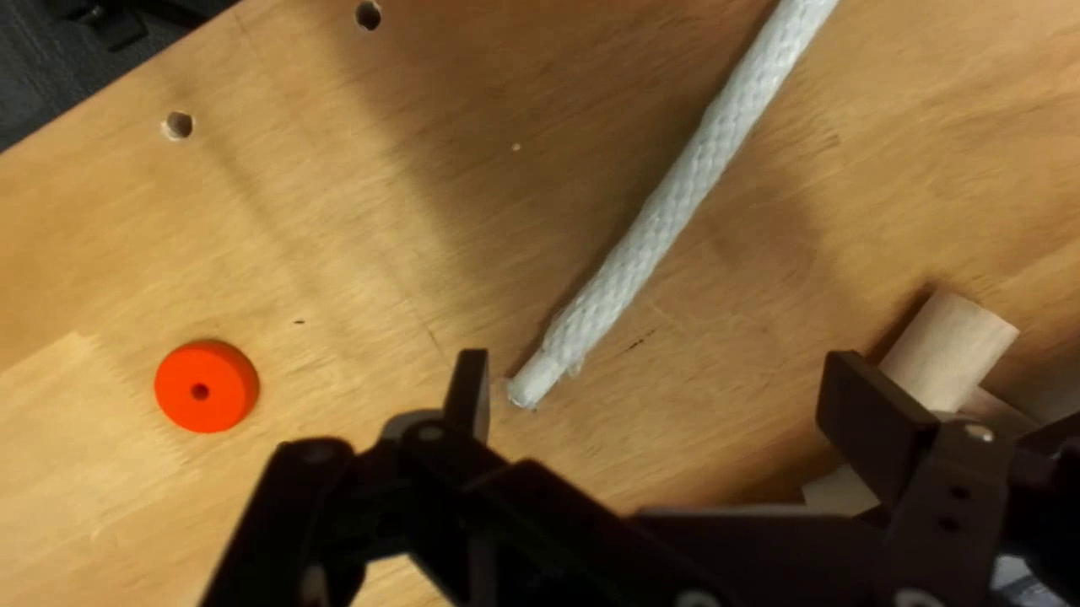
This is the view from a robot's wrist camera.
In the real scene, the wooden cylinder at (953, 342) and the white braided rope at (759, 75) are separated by 11.9 cm, point to point.
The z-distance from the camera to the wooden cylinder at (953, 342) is 22.4 cm.
